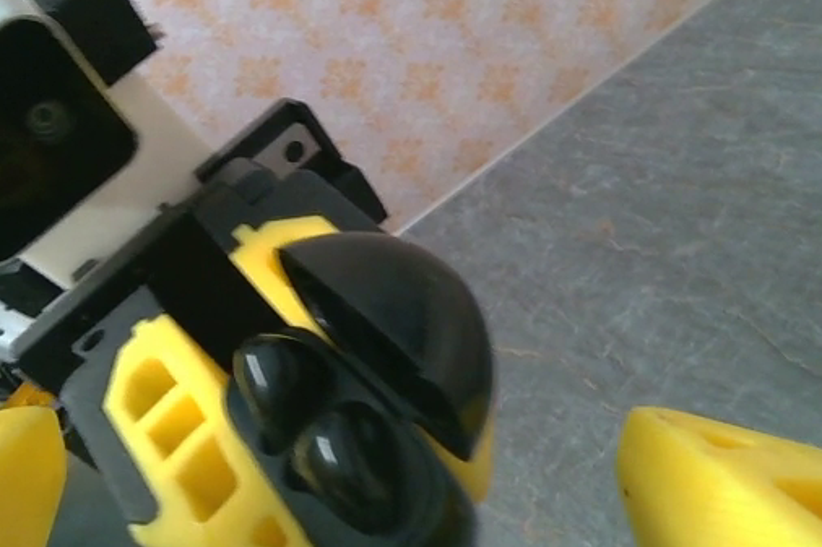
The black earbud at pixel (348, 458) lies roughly 1.3 centimeters from the fingertips.
